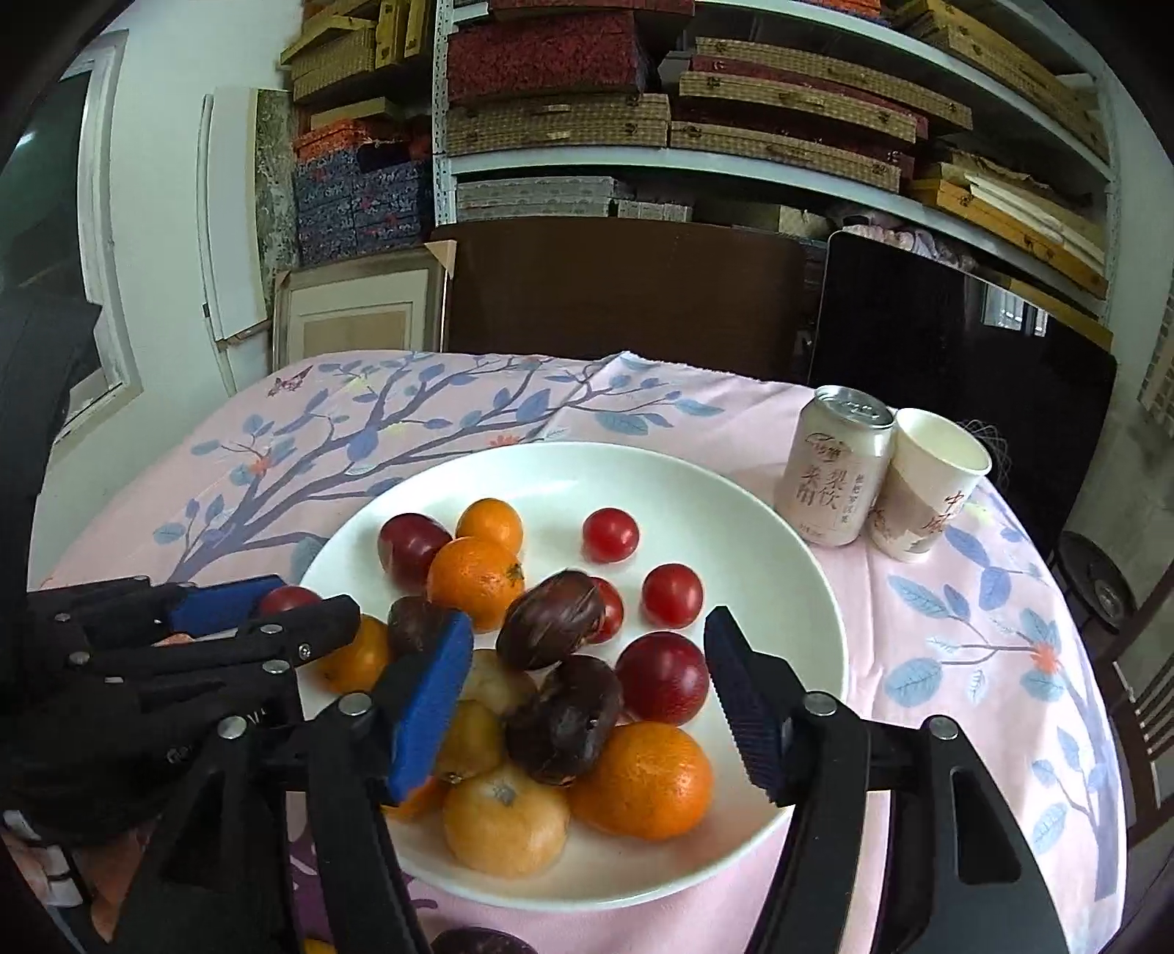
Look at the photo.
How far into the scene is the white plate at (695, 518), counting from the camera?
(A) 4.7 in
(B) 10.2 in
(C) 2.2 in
B
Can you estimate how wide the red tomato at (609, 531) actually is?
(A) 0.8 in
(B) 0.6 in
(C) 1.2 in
C
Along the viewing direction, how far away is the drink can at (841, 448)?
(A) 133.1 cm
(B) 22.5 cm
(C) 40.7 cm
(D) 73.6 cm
B
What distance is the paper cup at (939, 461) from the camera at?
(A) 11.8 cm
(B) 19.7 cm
B
